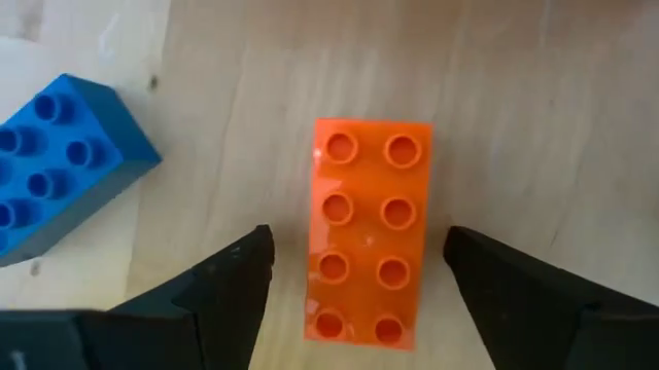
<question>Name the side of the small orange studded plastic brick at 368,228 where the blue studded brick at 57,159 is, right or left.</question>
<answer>left</answer>
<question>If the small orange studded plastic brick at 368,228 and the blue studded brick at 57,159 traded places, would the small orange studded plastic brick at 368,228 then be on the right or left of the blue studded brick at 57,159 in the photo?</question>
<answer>left</answer>
